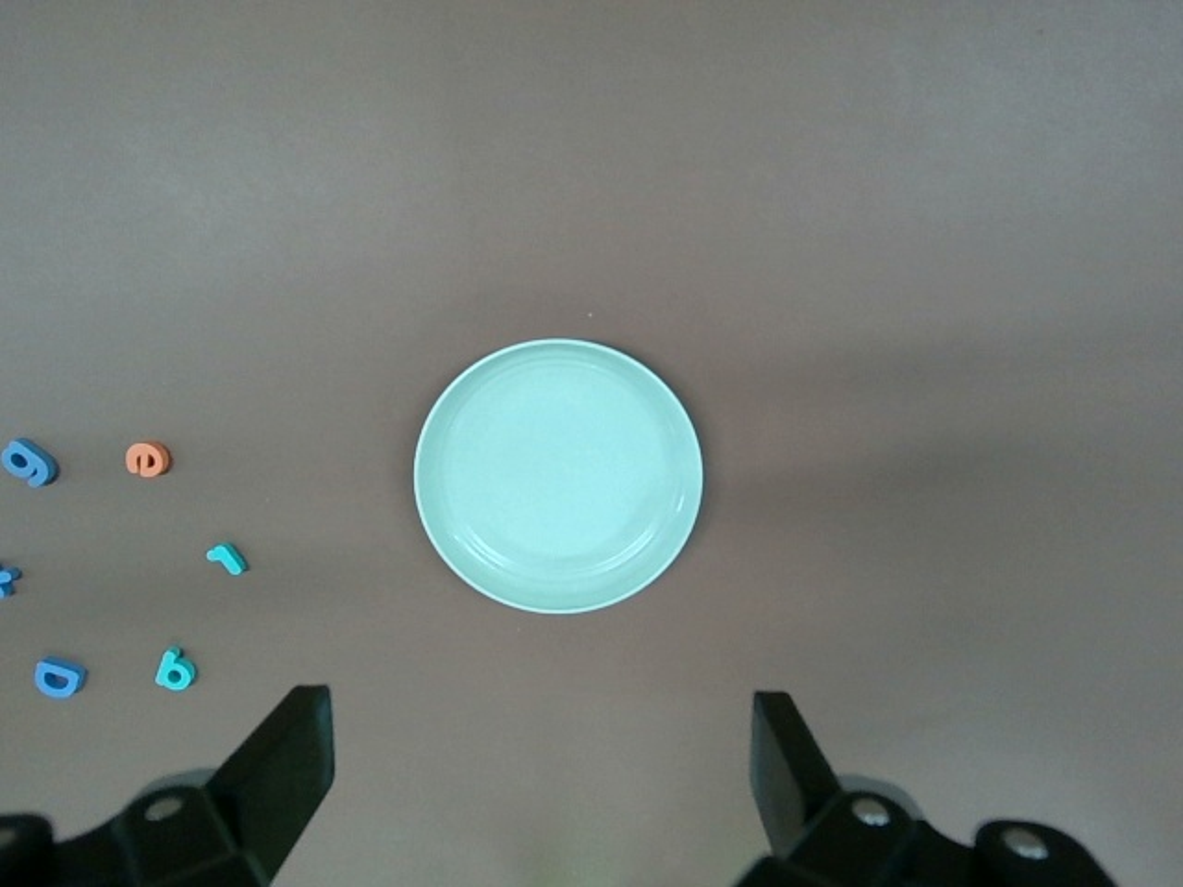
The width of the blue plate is 20 centimeters.
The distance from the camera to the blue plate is 51 centimeters.
